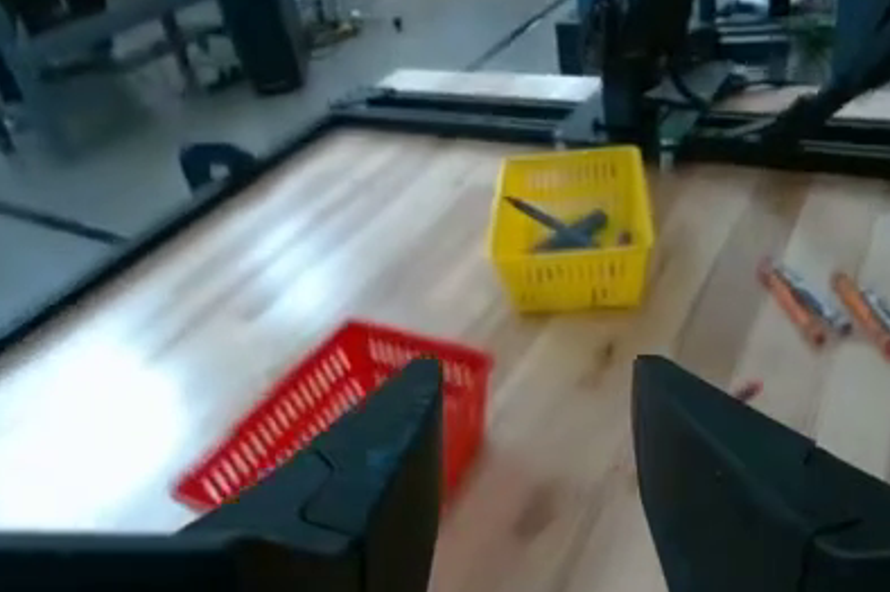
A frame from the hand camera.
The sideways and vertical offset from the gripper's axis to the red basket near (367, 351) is 0.083 meters left and 0.154 meters down.
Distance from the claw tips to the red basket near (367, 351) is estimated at 0.367 meters.
